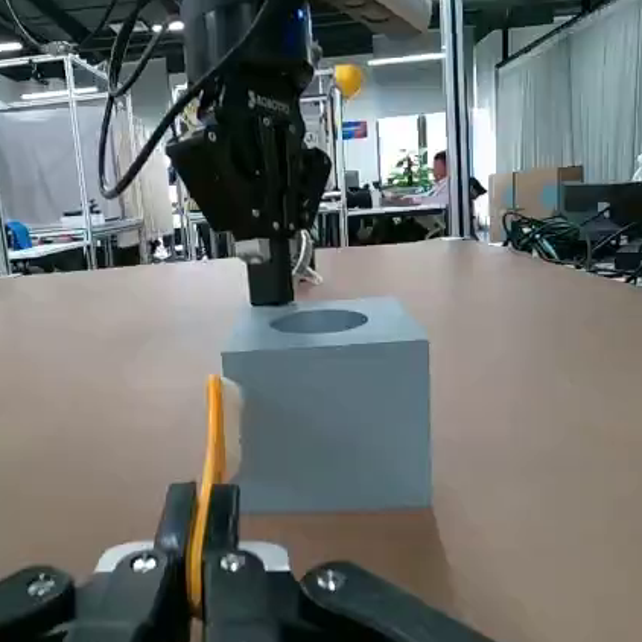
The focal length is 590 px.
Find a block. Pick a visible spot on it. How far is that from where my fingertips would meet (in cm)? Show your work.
Where the fingertips would meet: at (208, 510), depth ≈ 15.6 cm
Block: at (332, 373), depth ≈ 25.4 cm
Ahead = object depth - fingertip depth = 25.4 - 15.6 = 9.8 cm
Right of the fingertips ≈ 4.8 cm
Down from the fingertips ≈ -2.5 cm
Distance = √(ahead² + right² + down²) = √(9.8² + 4.8² + (-2.5)²) = 11.2 cm
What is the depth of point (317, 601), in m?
0.098
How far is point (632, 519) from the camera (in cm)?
24.4
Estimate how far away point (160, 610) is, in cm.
9.6
